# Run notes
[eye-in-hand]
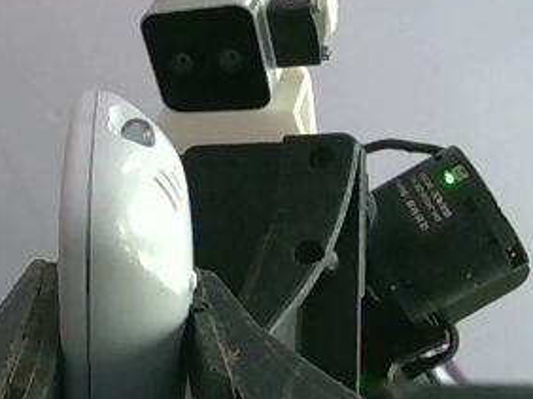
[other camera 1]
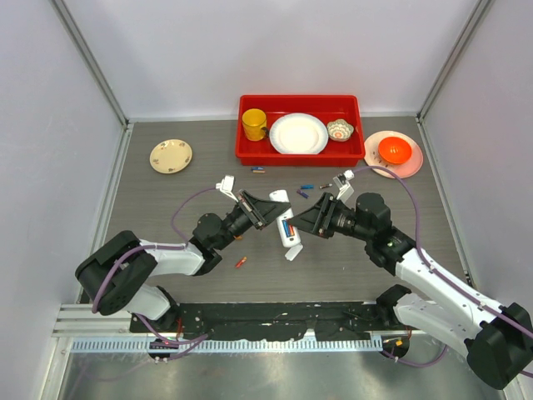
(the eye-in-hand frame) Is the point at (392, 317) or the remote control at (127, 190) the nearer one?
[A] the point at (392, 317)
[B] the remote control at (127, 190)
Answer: B
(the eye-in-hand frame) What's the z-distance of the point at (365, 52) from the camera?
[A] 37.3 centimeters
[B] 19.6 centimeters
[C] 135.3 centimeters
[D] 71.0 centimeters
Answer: D
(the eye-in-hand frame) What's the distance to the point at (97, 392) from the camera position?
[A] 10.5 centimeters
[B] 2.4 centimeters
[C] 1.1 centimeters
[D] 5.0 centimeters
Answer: A
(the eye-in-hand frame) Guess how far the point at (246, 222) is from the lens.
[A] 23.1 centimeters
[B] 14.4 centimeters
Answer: A
